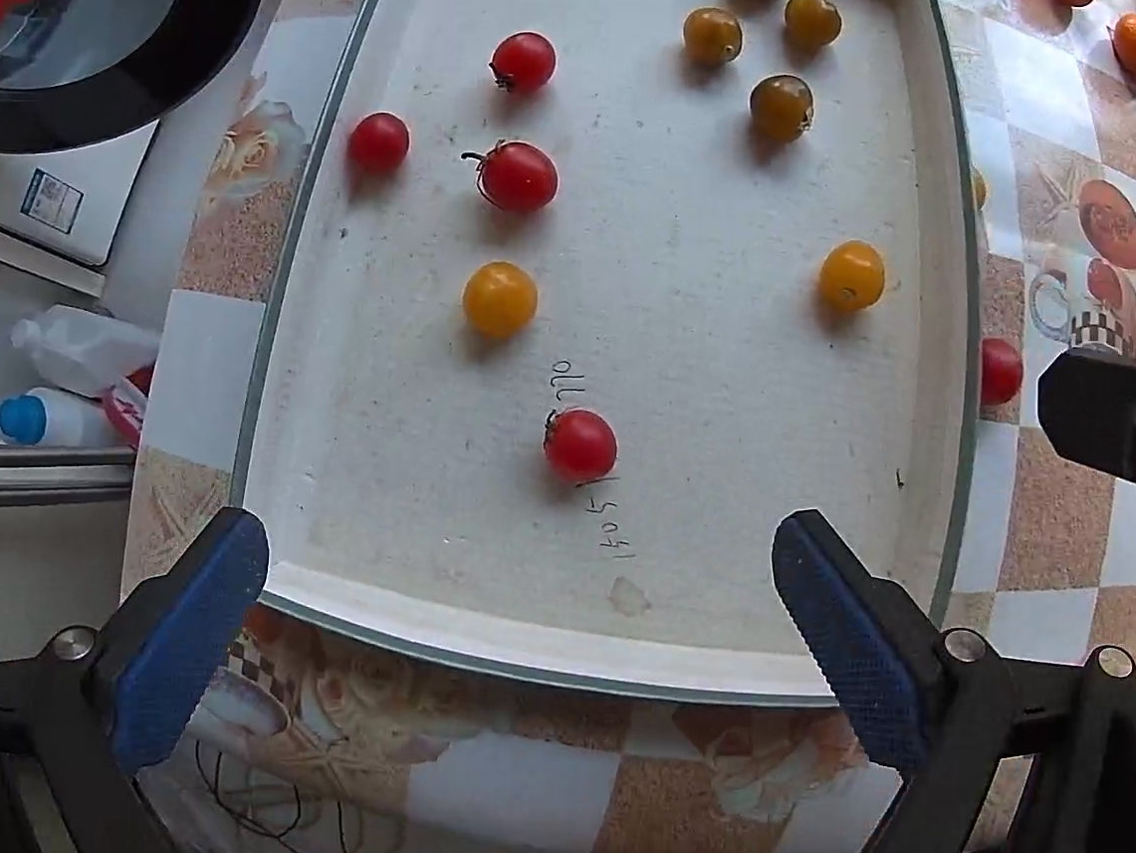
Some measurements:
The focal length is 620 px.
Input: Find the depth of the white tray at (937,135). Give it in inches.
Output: 6.9
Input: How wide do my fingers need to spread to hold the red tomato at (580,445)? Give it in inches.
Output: 0.8
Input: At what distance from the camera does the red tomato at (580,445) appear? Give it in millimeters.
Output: 168
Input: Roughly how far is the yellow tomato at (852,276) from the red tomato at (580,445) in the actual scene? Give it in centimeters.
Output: 9.8
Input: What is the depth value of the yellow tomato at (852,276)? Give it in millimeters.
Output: 169
